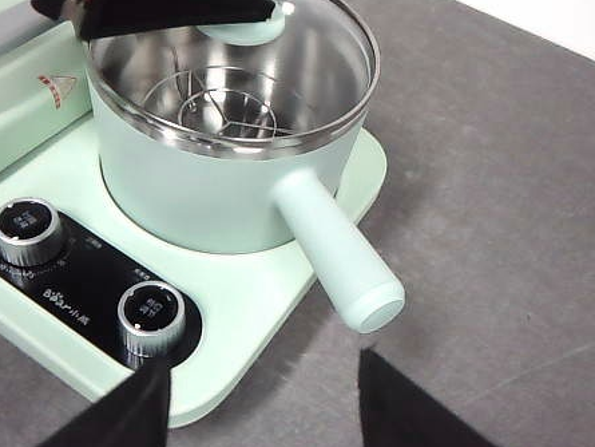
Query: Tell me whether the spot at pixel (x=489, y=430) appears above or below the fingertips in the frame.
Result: below
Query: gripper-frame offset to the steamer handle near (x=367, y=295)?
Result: right 4.5 cm; down 5.3 cm; forward 13.4 cm
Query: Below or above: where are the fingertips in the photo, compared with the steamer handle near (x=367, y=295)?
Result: below
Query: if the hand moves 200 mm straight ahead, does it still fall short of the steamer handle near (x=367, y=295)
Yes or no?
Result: no
